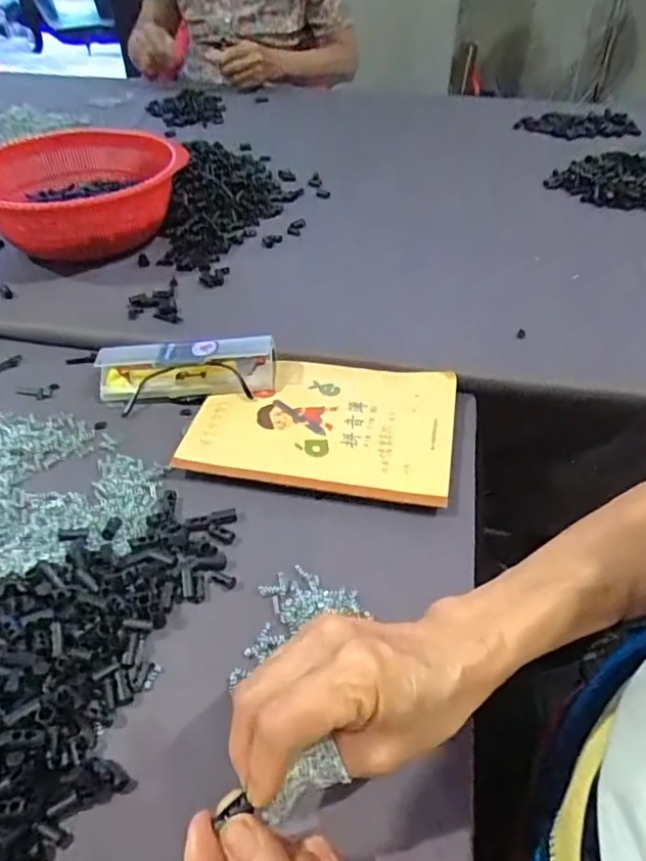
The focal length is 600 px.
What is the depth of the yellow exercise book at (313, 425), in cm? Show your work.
Endpoints: (190, 423), (453, 444)
Actual size ≈ 21.6 cm
Size in pixels = √((453 - 190)² + (444 - 423)²) = 264 px
Depth = focal length · actual size / size in pixels = 600 · 21.6 / 264 = 49.1 cm
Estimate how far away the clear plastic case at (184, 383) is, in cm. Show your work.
Endpoints: (100, 376), (275, 363)
Actual size ≈ 15.2 cm
Size in pixels = √((275 - 100)² + (376 - 363)²) = 175 px
Depth = focal length · actual size / size in pixels = 600 · 15.2 / 175 = 52.1 cm
